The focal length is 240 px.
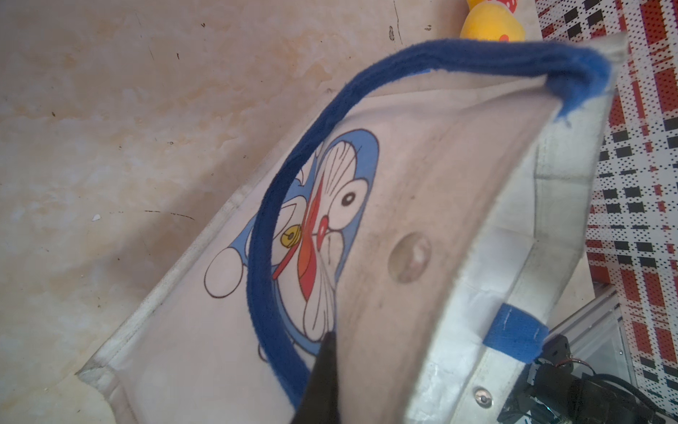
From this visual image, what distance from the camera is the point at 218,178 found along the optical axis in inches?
11.48

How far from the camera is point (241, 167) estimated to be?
30.0 cm

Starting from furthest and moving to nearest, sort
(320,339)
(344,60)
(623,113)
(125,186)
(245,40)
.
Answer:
1. (623,113)
2. (344,60)
3. (245,40)
4. (125,186)
5. (320,339)

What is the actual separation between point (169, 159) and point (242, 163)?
7.6 centimetres

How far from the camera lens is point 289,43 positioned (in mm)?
324

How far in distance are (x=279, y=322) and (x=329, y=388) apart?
71 mm

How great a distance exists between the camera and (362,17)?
36.3cm

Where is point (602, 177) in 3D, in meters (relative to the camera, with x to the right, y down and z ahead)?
(0.586, -0.072, 0.528)

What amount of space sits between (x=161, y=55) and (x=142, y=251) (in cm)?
20.8

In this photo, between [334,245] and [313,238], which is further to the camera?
[313,238]

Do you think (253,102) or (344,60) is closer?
(253,102)

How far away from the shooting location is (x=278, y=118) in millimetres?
316

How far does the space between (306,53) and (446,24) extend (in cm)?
27.0

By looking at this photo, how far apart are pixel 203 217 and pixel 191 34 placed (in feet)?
0.669

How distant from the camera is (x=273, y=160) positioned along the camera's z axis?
0.304 m

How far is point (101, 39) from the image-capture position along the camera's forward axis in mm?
258

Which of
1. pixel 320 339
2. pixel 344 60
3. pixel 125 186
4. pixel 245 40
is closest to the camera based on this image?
pixel 320 339

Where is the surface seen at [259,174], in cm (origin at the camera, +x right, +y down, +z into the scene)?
(-9.6, -4.3, 29.4)

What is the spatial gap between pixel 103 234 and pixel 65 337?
9.8cm

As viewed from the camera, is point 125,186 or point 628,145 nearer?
point 125,186

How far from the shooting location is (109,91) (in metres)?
0.259

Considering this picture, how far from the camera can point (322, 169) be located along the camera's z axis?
0.505 ft

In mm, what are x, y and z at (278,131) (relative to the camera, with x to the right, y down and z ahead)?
(-79, -99, 316)
